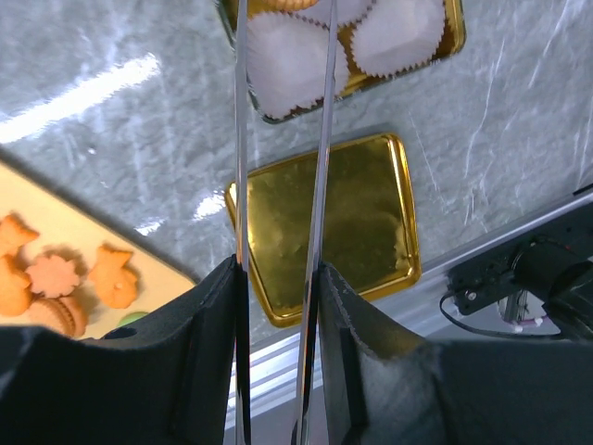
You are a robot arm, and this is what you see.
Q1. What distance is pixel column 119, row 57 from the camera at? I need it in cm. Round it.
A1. I'd say 28 cm.

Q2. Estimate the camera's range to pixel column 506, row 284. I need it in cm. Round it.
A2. Its depth is about 43 cm.

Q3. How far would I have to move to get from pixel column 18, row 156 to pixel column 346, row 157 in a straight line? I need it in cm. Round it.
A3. Estimated: 28 cm.

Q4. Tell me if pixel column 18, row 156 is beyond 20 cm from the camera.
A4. yes

